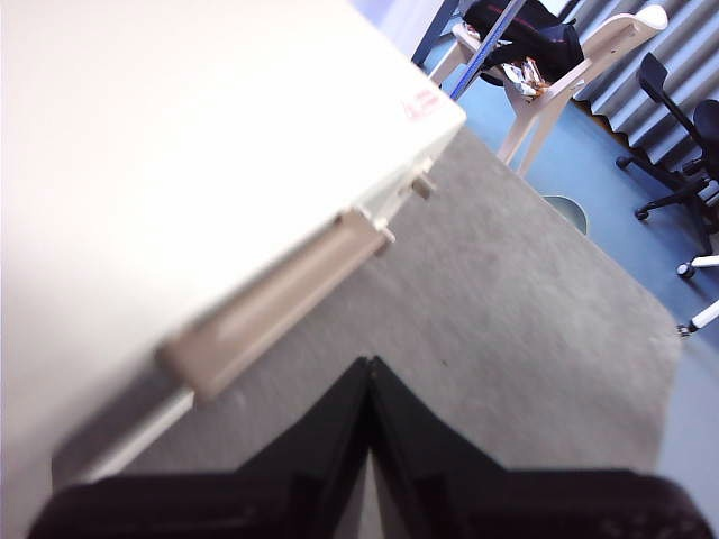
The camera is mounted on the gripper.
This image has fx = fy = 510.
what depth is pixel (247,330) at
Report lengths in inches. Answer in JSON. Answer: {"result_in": 8}
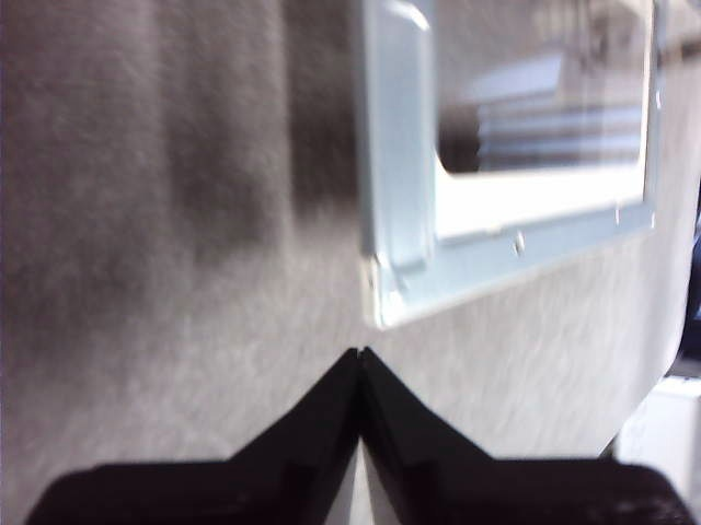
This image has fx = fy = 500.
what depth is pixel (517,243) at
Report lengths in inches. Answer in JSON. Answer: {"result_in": 7}
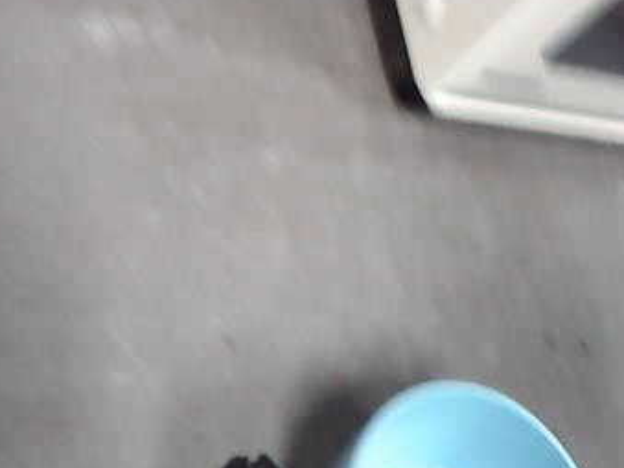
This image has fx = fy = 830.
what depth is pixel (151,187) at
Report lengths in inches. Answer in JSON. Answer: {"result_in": 15}
